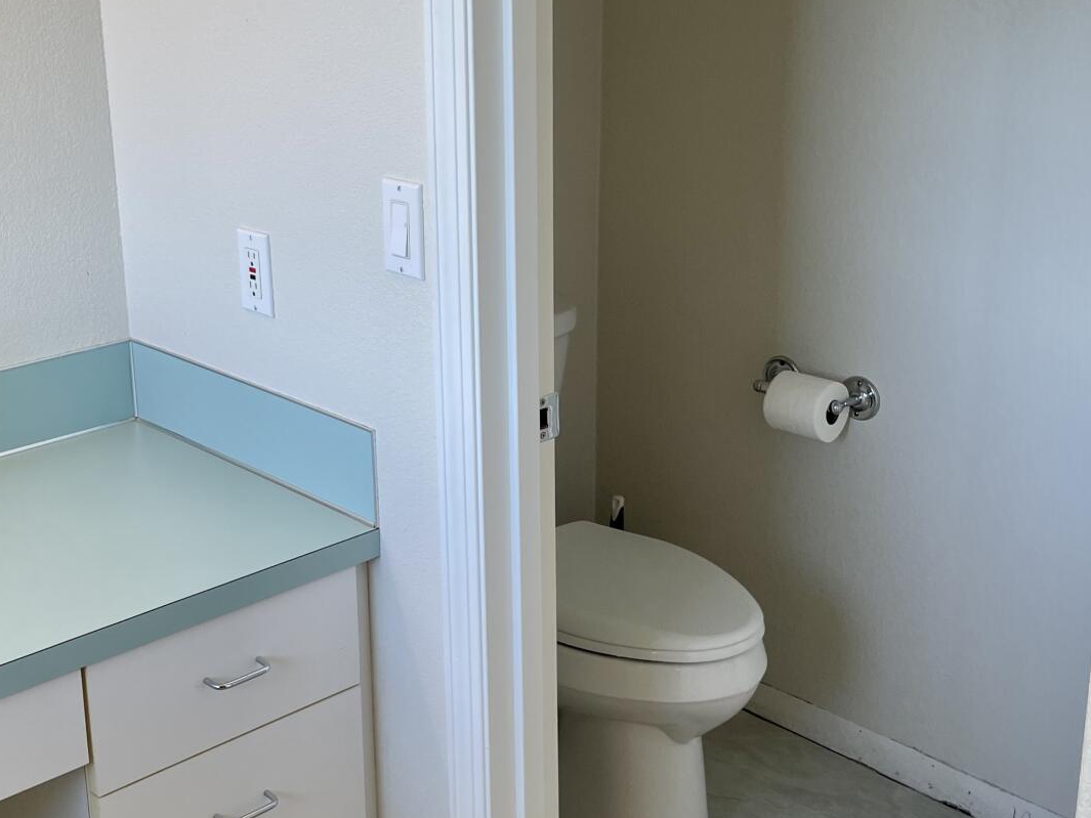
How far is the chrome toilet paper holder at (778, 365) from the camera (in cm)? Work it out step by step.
Edge pixels: (761, 372), (879, 404)
Physical size ≈ 21.1 cm
Size in pixels = √((879 - 761)² + (404 - 372)²) = 122 px
Focal length ≈ 1540 px
Distance = focal length × physical size / size in pixels = 1540 × 21.1 / 122 = 266.3 cm
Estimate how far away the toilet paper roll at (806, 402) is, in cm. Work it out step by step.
Edge pixels: (762, 394), (849, 418)
Physical size ≈ 15.3 cm
Size in pixels = √((849 - 762)² + (418 - 394)²) = 90 px
Distance = focal length × physical size / size in pixels = 1540 × 15.3 / 90 = 261.8 cm
